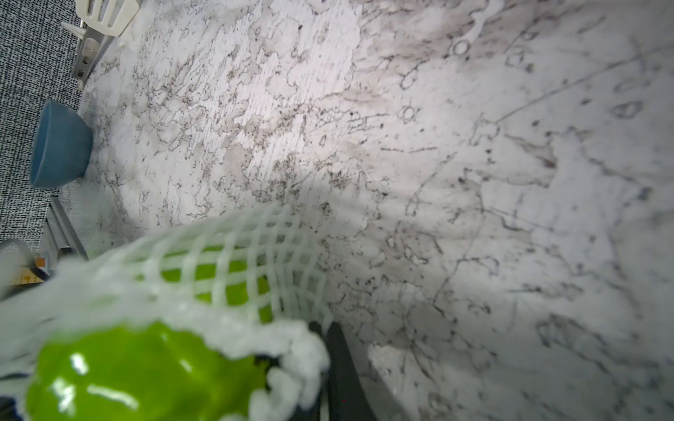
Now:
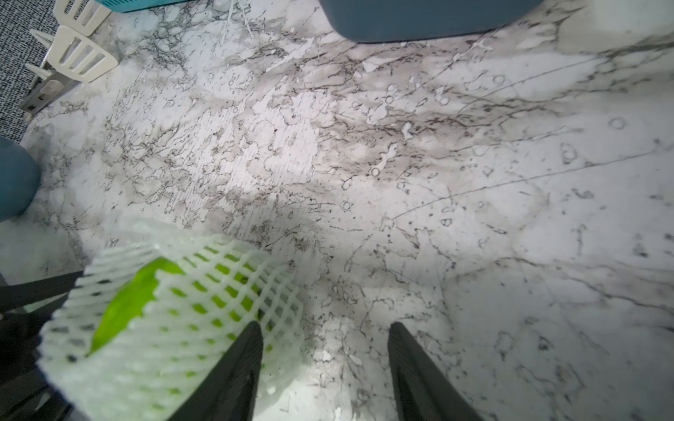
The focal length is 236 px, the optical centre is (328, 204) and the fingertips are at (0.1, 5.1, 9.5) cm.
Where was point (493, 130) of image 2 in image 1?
out of view
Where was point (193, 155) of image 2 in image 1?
[209, 87]
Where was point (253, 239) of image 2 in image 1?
[276, 178]
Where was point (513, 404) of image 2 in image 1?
out of view
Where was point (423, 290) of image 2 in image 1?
[565, 243]
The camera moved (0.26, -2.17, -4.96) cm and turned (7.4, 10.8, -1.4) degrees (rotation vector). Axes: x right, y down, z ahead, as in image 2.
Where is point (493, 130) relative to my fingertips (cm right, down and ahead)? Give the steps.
Same point in image 1: out of view, so can't triangulate
Estimated depth ≈ 13.1 cm
Right of the camera ≈ 9.2 cm
Down from the camera ≈ -3.8 cm
From the fingertips = (right, down, depth) - fingertips = (9.2, -3.8, 13.1) - (0.1, 5.1, 9.5) = (9.1, -8.9, 3.6) cm
Would closing now pinch that exact spot? no
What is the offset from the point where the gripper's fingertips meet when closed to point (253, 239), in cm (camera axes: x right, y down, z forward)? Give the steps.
Same point in image 1: (276, 178)
Lens distortion: small, but non-square pixels can throw off triangulation
Estimated depth ≈ 17.4 cm
Right of the camera ≈ -5.5 cm
Down from the camera ≈ 2.4 cm
From the fingertips = (right, down, depth) - fingertips = (-5.5, 2.4, 17.4) - (0.1, 5.1, 9.5) = (-5.6, -2.7, 7.9) cm
Would closing now pinch that exact spot? no
